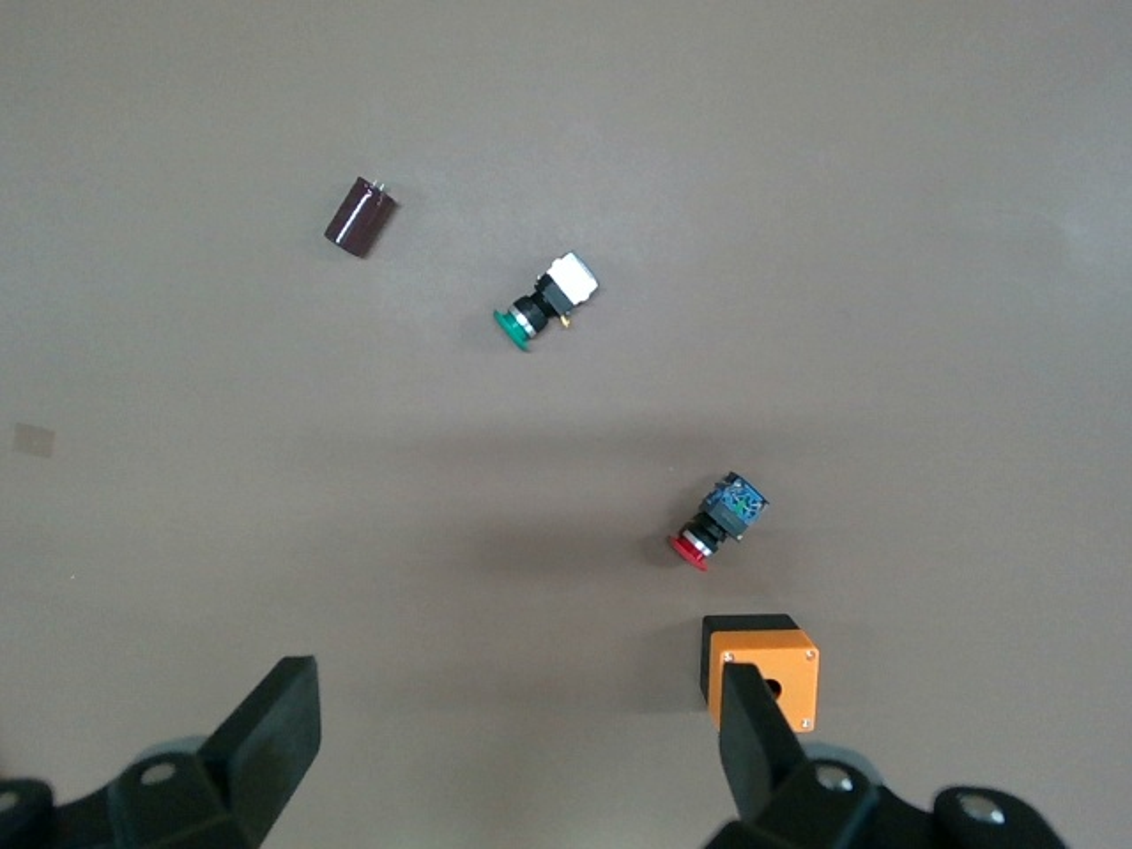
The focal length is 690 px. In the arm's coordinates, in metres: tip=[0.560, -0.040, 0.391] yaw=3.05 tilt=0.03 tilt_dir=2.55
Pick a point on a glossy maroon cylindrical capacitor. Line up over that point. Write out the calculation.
Glossy maroon cylindrical capacitor: pixel (367, 207)
Spot straight below the gripper: (541, 439)
Gap right in the picture ≈ -0.123 m
Gap up in the picture ≈ 0.178 m
Picture right, in the arm's axes = (cos(yaw), sin(yaw)) = (cos(3.05), sin(3.05)) = (-0.996, 0.091)
Picture up, in the arm's axes = (-sin(yaw), cos(yaw)) = (-0.091, -0.996)
Move = gap right · picture right + gap up · picture up = -0.123 · (-0.996, 0.091) + 0.178 · (-0.091, -0.996) = (0.106, -0.188) m
New position = tip + move = (0.560, -0.040) + (0.106, -0.188) = (0.666, -0.228) m
Distance to move = √(0.106² + (-0.188)²) = 0.216 m
Lined up to begin with (within 0.02 m)? 0.216 ≥ 0.02, so no
